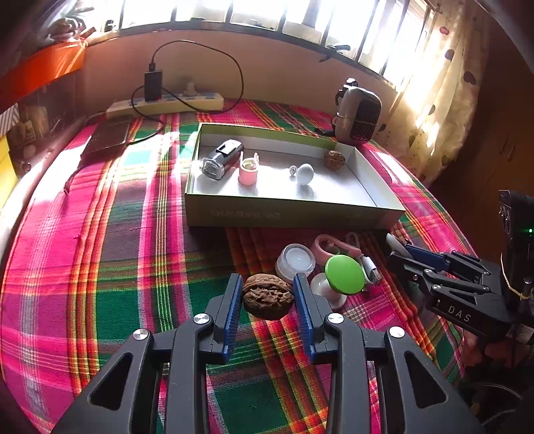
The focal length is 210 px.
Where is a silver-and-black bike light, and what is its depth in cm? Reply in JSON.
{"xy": [222, 159], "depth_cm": 21.0}
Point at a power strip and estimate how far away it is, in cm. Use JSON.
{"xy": [167, 103], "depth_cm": 32.4}
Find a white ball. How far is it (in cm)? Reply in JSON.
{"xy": [304, 174], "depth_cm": 23.2}
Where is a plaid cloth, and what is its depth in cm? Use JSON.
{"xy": [100, 254], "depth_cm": 12.9}
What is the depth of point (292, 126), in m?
0.400
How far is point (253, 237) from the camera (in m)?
0.177
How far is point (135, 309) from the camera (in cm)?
11.2
